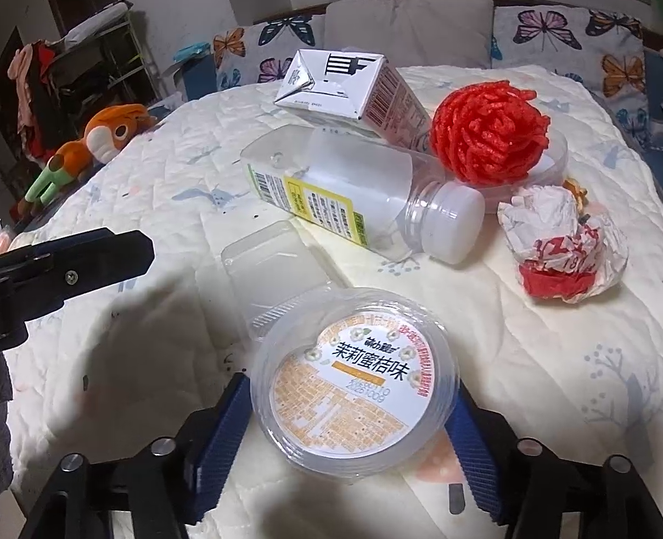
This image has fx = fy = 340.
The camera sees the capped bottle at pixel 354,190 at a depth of 6.8 inches.
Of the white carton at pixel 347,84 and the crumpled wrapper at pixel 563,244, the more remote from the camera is the white carton.
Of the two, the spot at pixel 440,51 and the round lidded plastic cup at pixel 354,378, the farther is the spot at pixel 440,51.
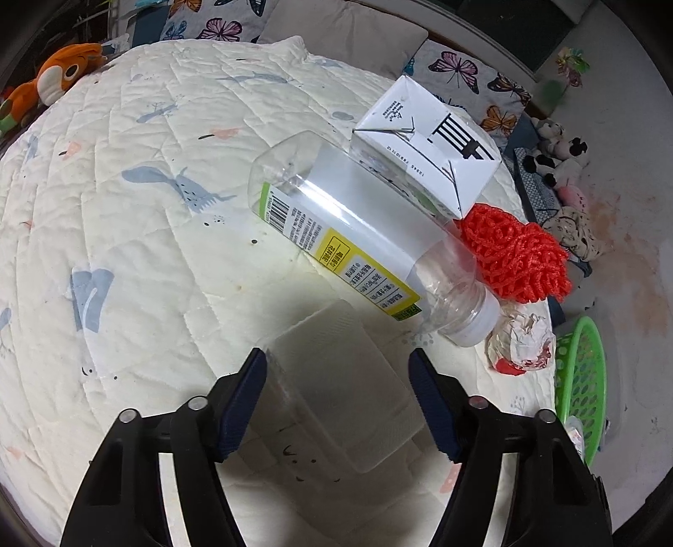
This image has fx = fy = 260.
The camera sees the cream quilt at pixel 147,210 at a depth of 5.1 inches.
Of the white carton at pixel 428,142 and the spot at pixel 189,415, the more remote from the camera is the white carton at pixel 428,142.
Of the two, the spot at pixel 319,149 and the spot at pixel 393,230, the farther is the spot at pixel 393,230.
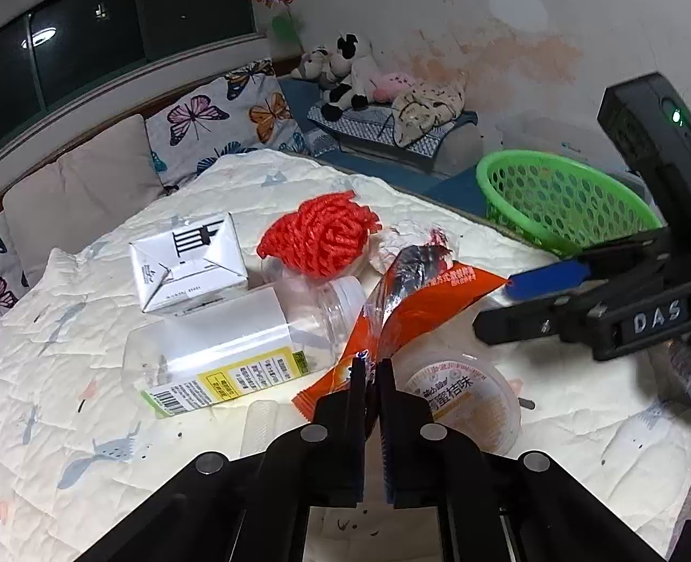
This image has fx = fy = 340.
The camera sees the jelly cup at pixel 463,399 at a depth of 5.7 inches.
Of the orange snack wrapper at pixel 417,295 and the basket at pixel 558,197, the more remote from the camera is the basket.
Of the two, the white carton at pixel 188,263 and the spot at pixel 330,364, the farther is the spot at pixel 330,364.
